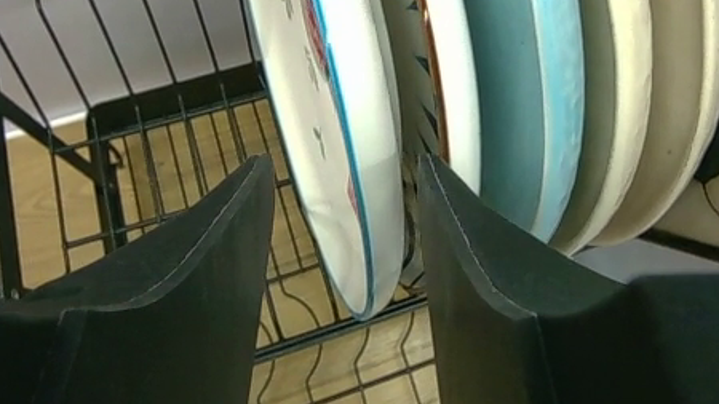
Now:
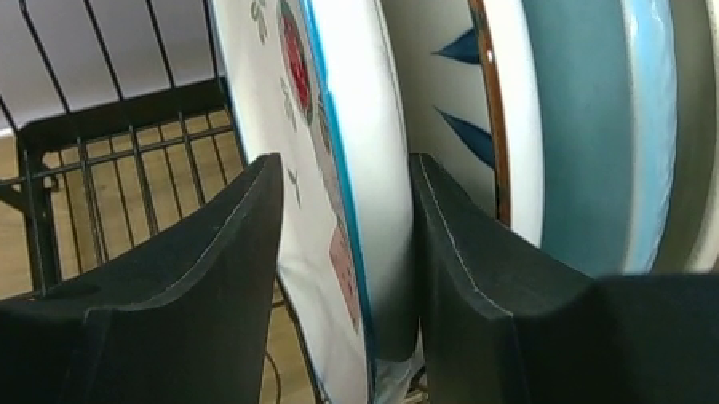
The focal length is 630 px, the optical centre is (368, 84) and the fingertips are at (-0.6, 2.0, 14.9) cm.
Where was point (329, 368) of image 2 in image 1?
[348, 283]
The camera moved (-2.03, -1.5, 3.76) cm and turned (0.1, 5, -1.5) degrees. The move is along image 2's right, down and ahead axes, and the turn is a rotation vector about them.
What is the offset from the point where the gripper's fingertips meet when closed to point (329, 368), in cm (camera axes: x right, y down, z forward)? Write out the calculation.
Same point in image 1: (348, 283)
Lens distortion: small
Corrected for the turn = (348, 283) rotated by (-0.1, -5, 1.5) degrees = (287, 284)
Parallax in y = 284 - 368 = -84 px
Pixels from centre = 284 - 84 = 200 px
Depth = (focal length * move down - pixels from centre * move ahead) / parallax = (630 * (-1.5) - 200 * 3.76) / (-84) = (-945 - 752) / (-84) = -1697 / (-84) = 20.2 cm
Right of the camera = (x - centre x) * depth / focal length = (329 - 368) * 20.2 / 630 = -1.3 cm
Down from the camera = (y - centre y) * depth / focal length = (368 - 84) * 20.2 / 630 = 9.1 cm
From the fingertips = (right, down, depth) - fingertips = (-1.3, 9.1, 20.2) - (-0.6, 2.0, 14.9) = (-0.7, 7.1, 5.3) cm
Between the fingers? no
